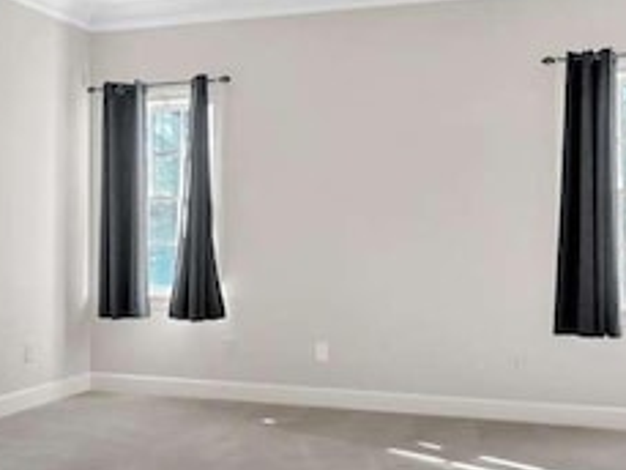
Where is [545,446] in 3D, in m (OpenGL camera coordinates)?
(1.24, -1.13, -4.58)

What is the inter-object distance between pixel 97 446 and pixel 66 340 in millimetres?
1601

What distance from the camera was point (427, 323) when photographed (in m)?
5.44

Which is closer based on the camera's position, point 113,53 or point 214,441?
point 214,441

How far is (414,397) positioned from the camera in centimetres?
546

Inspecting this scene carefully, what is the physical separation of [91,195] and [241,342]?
1575 millimetres

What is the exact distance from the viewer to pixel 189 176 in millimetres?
5861

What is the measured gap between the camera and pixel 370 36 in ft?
18.4

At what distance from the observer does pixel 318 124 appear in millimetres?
5704

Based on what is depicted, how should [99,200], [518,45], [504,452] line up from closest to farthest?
[504,452], [518,45], [99,200]

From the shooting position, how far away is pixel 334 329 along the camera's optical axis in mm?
5657

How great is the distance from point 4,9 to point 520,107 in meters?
3.26

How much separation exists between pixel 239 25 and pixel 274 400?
257 centimetres

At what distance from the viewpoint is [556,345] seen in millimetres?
5170

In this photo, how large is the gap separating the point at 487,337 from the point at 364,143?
146cm

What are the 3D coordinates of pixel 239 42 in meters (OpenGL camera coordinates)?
(-0.51, 1.32, -5.93)

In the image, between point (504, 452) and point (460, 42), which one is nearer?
point (504, 452)

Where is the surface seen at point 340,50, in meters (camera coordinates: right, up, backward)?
(0.18, 1.21, -5.66)

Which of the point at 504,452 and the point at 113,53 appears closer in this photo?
the point at 504,452

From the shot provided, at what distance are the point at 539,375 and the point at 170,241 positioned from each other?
2749 millimetres

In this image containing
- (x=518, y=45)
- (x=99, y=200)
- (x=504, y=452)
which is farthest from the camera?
(x=99, y=200)

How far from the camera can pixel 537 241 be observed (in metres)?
5.21

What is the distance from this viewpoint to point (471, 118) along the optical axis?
5.35m
